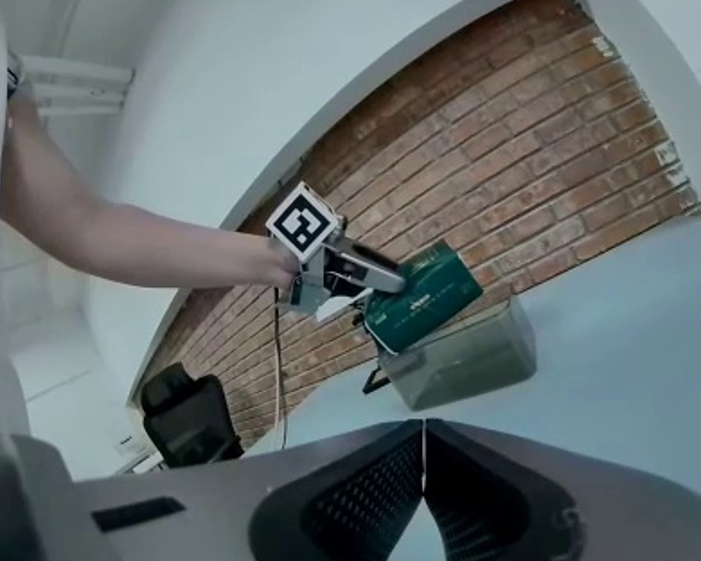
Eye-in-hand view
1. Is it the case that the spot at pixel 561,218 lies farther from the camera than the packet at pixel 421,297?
yes
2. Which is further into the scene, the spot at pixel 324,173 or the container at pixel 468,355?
the spot at pixel 324,173
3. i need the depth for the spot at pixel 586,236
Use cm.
48 cm
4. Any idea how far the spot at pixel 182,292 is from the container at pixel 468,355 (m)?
1.39 m
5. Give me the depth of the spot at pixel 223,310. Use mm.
1305 mm
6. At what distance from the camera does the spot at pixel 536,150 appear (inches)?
20 in
